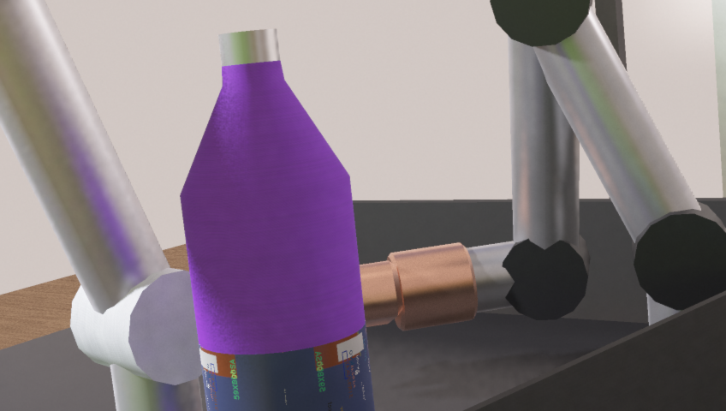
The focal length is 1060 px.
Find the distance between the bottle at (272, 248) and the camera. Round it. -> 51 cm.
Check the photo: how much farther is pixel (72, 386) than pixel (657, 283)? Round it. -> 28 cm.
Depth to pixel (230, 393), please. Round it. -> 53 cm.
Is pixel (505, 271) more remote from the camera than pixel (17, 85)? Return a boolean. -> True
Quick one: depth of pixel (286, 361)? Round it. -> 52 cm.
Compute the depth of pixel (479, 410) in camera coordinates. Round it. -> 51 cm.
